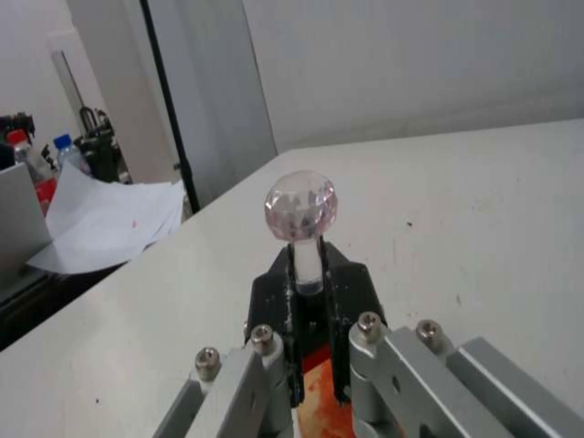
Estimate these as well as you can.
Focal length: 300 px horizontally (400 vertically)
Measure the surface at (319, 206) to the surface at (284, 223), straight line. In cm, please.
1.4
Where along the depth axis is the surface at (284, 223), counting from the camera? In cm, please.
11.2
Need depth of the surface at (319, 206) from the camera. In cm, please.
11.0
